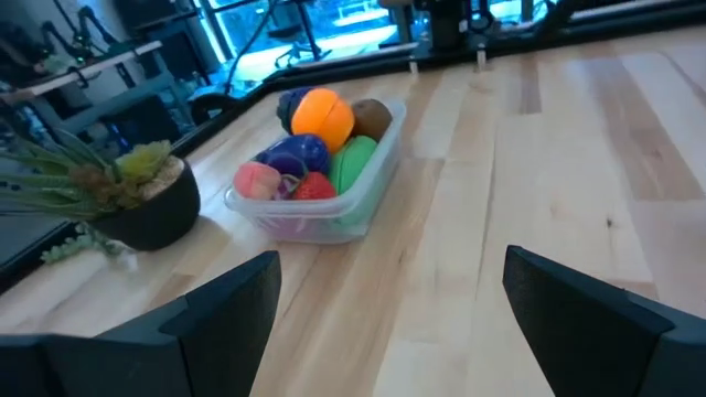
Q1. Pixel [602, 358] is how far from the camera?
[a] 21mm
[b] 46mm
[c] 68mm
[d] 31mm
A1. c

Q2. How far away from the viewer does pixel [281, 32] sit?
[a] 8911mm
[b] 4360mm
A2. b

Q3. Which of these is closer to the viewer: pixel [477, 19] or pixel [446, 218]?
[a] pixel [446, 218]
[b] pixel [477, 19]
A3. a

